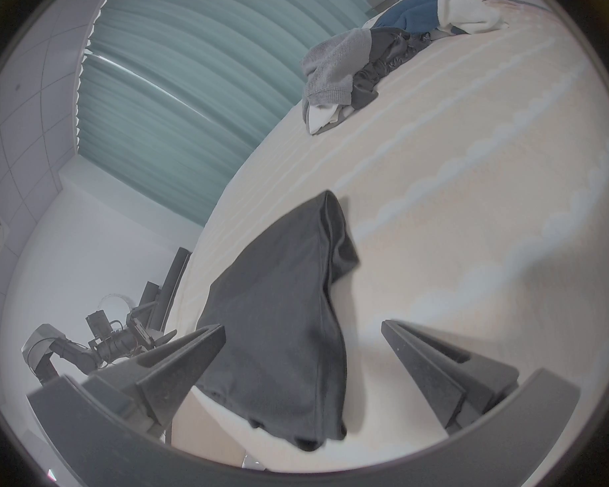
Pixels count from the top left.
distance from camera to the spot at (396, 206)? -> ~11.9 centimeters.
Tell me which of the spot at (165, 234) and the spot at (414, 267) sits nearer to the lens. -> The spot at (414, 267).
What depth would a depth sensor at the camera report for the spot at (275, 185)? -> ~35.5 centimeters.
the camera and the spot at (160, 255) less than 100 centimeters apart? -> Nope.
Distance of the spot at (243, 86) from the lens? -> ~103.3 centimeters.
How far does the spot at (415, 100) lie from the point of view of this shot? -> ~14.5 centimeters.
